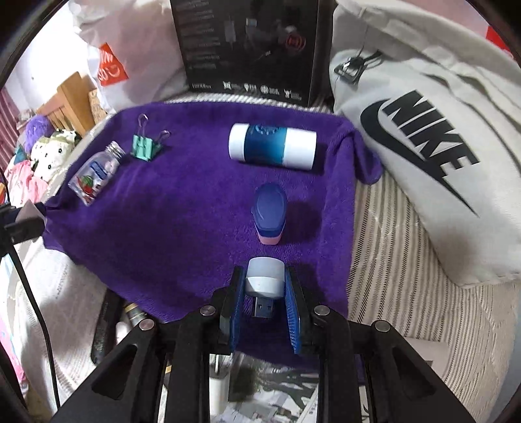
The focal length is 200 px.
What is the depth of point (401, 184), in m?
0.157
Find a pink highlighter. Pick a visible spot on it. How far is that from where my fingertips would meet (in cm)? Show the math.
Where the fingertips would meet: pixel (266, 276), depth: about 12.9 cm
Pink highlighter: pixel (268, 210), depth: about 12.1 cm
Ahead = object depth - fingertip depth = 12.1 - 12.9 = -0.8 cm
Right of the fingertips: about 0.1 cm
Down from the fingertips: about -4.3 cm
Distance = sqrt(ahead^2 + right^2 + down^2) = sqrt((-0.8)^2 + 0.1^2 + (-4.3)^2) = 4.4 cm
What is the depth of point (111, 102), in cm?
24.4
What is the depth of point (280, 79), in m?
0.216
